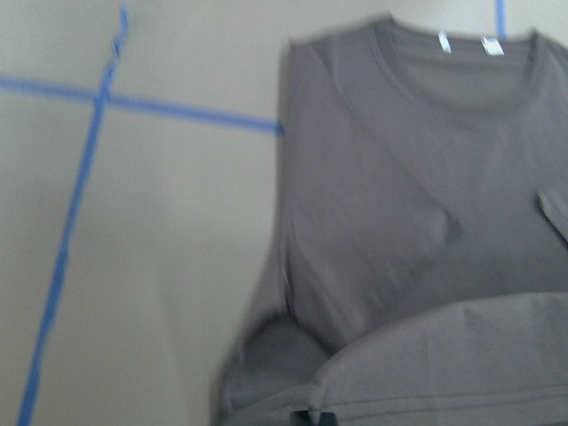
**What's the depth to point (464,192) (cm)? Return JSON.**
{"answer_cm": 40.2}

**How far does point (246,173) lie from the point of view of this shot (cm)? Return JSON.**
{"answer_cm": 38.4}

**Point (269,104) is how far from the camera (cm)? Return JSON.**
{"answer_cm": 40.4}

**Compare point (227,413) with point (495,243): which one is closer to the camera? Return JSON.**
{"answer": "point (227,413)"}

**How far does point (64,215) lie from the point of view of this shot (cm)? Return JSON.**
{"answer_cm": 35.5}

**Estimate the distance between the camera and point (212,272). I need it in cm. Return JSON.**
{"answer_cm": 35.8}

